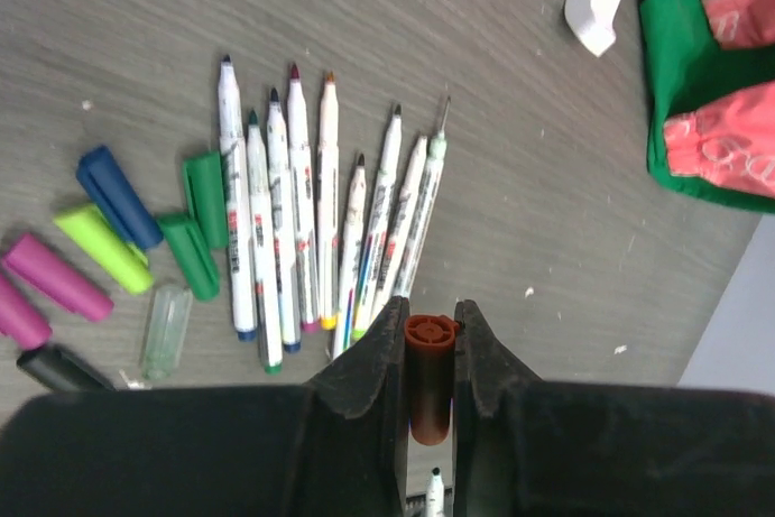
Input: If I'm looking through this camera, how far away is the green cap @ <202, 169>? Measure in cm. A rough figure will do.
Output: It's about 19 centimeters away.
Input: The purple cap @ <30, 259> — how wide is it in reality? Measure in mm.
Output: 13 millimeters, roughly.
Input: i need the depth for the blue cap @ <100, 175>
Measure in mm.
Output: Around 172 millimeters.
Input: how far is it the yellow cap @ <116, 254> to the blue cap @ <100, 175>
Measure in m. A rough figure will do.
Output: I get 0.03 meters.
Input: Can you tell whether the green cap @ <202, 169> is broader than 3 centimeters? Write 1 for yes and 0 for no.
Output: 0
